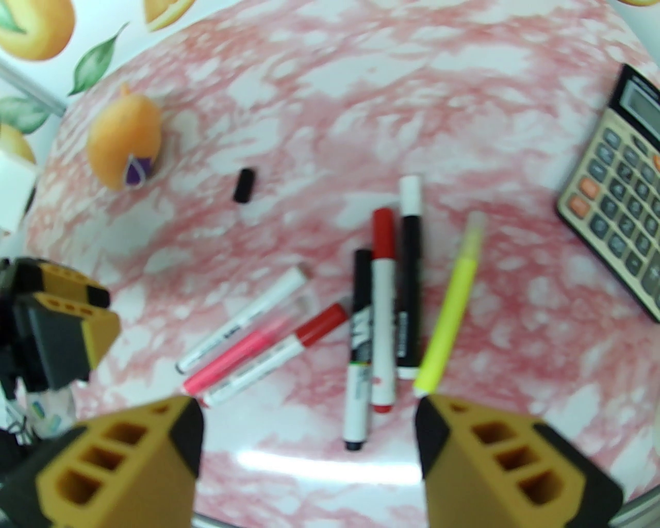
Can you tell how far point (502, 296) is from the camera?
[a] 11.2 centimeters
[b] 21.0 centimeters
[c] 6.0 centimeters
b
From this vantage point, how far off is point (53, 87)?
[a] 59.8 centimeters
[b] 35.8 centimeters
a
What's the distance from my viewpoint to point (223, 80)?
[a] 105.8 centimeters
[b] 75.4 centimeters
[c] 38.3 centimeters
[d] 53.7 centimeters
c
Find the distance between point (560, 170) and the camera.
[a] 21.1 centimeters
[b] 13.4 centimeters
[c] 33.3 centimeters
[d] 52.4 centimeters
a
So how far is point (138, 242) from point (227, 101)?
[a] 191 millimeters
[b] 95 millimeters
a
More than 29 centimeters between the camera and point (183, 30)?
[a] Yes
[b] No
a
